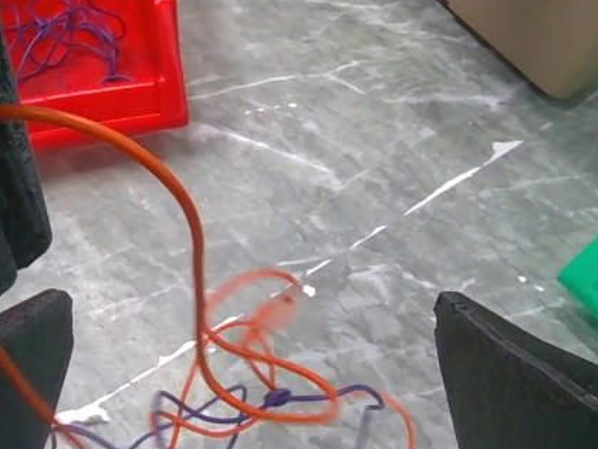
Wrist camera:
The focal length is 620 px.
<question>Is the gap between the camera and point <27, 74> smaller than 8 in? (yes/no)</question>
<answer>No</answer>
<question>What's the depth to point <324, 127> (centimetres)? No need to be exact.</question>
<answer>39</answer>
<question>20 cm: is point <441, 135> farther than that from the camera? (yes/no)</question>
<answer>Yes</answer>
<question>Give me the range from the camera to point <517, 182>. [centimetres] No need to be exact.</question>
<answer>38</answer>
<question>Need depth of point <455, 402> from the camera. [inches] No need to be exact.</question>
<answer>5</answer>
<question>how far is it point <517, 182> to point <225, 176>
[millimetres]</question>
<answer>180</answer>
